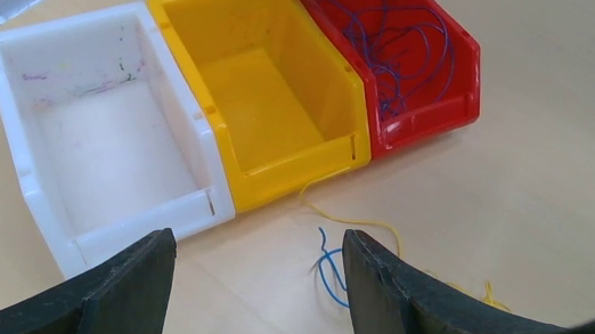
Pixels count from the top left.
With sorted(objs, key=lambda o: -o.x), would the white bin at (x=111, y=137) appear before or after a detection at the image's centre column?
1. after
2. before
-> 1. after
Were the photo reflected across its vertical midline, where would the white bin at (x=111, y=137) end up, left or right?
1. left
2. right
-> 2. right
